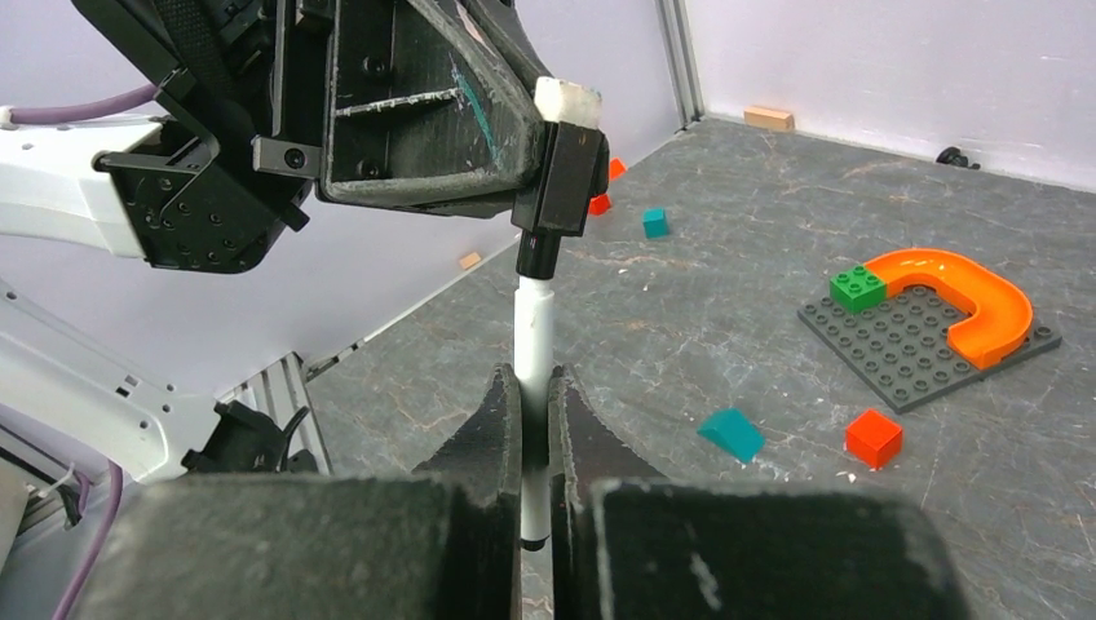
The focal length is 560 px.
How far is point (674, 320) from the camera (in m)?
0.557
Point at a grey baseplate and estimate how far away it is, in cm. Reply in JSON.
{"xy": [905, 351], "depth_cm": 42.7}
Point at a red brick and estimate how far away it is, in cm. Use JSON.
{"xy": [874, 437], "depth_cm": 37.5}
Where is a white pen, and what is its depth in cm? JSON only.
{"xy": [533, 339], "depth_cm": 12.9}
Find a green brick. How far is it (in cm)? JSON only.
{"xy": [856, 287], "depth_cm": 46.9}
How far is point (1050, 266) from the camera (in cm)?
45.3
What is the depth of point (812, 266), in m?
0.545
